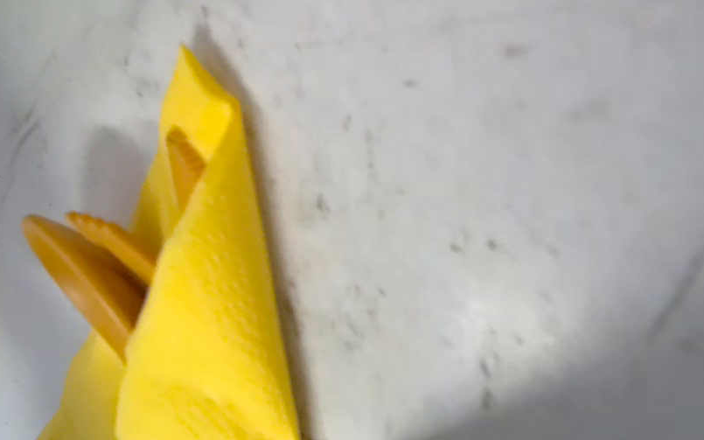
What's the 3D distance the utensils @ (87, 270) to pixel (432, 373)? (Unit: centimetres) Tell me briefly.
The vector from the utensils @ (87, 270) to pixel (432, 373) has a length of 6.9 centimetres.
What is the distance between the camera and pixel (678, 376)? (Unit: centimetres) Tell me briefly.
From the viewpoint of this photo, pixel (678, 376) is 6.3 centimetres away.
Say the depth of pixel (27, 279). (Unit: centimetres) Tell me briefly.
Measured from the camera, pixel (27, 279) is 19.8 centimetres away.
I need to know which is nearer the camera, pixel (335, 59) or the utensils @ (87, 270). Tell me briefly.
In the depth comparison of pixel (335, 59) and the utensils @ (87, 270), the closer one is pixel (335, 59).
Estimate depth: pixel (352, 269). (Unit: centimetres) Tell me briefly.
The estimated depth of pixel (352, 269) from the camera is 9.3 centimetres.
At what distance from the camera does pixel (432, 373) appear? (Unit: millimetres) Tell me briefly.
Pixel (432, 373) is at a depth of 87 millimetres.
